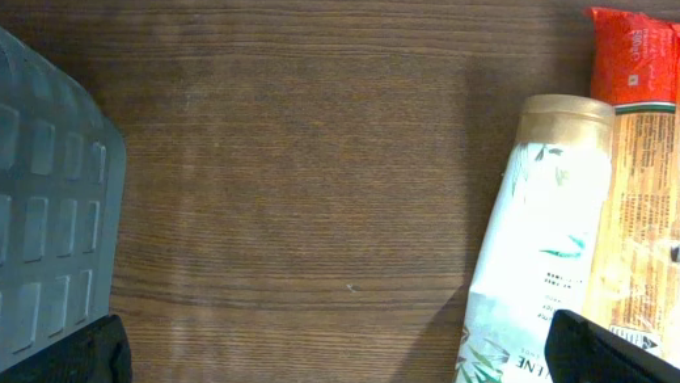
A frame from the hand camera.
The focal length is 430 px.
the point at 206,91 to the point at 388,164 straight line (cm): 13.0
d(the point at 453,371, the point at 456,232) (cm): 8.5
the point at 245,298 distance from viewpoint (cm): 27.0
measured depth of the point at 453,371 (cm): 26.1
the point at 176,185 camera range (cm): 27.7
